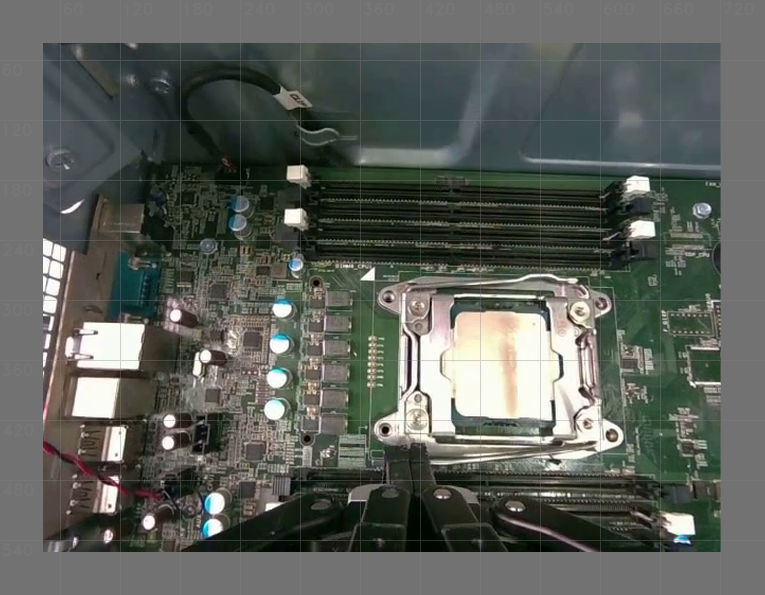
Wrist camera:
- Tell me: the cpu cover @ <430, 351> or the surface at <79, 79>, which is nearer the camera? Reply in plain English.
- The surface at <79, 79> is in front.
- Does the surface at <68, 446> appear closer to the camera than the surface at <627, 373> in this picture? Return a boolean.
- true
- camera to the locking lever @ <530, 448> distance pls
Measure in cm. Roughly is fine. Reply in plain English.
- Estimated at 17 cm.
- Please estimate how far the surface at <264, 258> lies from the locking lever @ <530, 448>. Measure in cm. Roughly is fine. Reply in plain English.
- Just about 14 cm.
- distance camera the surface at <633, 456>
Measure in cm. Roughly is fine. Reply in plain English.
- About 17 cm.
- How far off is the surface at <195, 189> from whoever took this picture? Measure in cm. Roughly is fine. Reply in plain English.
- I'd estimate 19 cm.
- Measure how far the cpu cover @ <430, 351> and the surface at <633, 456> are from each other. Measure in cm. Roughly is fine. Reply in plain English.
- About 9 cm.
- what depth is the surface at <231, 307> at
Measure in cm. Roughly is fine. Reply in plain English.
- Approximately 18 cm.
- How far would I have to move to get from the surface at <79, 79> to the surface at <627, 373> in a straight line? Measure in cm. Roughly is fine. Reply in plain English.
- 22 cm or so.
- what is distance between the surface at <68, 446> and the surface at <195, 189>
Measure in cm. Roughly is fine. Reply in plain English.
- Somewhere around 12 cm.
